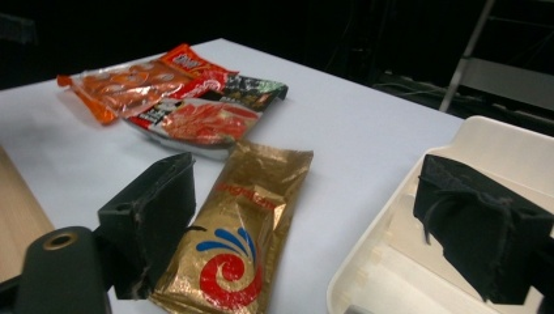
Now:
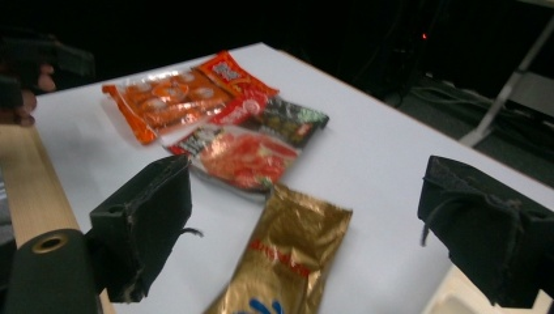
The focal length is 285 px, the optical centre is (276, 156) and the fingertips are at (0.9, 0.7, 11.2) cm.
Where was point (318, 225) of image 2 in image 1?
[281, 170]
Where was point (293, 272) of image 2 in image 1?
[258, 205]
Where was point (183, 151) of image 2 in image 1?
[144, 121]
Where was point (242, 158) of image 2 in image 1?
[203, 120]
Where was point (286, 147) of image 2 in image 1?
[247, 110]
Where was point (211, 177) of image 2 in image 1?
[172, 139]
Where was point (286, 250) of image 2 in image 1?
[250, 187]
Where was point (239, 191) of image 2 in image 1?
[202, 149]
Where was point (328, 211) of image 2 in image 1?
[290, 157]
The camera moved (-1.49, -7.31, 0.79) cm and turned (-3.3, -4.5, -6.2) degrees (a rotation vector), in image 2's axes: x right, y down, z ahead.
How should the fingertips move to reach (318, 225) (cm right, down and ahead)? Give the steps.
In image 1: (281, 170)
Lens distortion: small
With the camera's turn undone = (281, 170) rotated by (3.3, 4.5, 6.2) degrees = (303, 155)
Parallax in y = 155 - 225 = -70 px
Pixels from centre = 155 - 156 = -1 px
Depth = (focal length · move down - pixels from centre · move ahead) / parallax = (285 · (-7.31) - (-1) · 0.79) / (-70) = (-2083.35 - (-0.79)) / (-70) = -2082.56 / (-70) = 29.8 cm
Right of the camera = (x - centre x) · depth / focal length = (318 - 276) · 29.8 / 285 = 4.4 cm
Down from the camera = (y - centre y) · depth / focal length = (225 - 156) · 29.8 / 285 = 7.2 cm
From the fingertips = (right, down, depth) - fingertips = (4.4, 7.2, 29.8) - (0.9, 0.7, 11.2) = (3.5, 6.5, 18.6) cm
Would the fingertips close on that exact spot? no
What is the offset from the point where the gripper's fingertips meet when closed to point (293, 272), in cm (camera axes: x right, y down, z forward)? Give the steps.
In image 1: (258, 205)
Lens distortion: small
With the camera's turn undone = (258, 205) rotated by (3.3, 4.5, 6.2) degrees = (276, 187)
Parallax in y = 187 - 272 = -85 px
Pixels from centre = 187 - 156 = 31 px
Depth = (focal length · move down - pixels from centre · move ahead) / parallax = (285 · (-7.31) - 31 · 0.79) / (-85) = (-2083.35 - 24.49) / (-85) = -2107.84 / (-85) = 24.8 cm
Right of the camera = (x - centre x) · depth / focal length = (293 - 276) · 24.8 / 285 = 1.5 cm
Down from the camera = (y - centre y) · depth / focal length = (272 - 156) · 24.8 / 285 = 10.1 cm
From the fingertips = (right, down, depth) - fingertips = (1.5, 10.1, 24.8) - (0.9, 0.7, 11.2) = (0.6, 9.4, 13.6) cm
Would the fingertips close on that exact spot? no
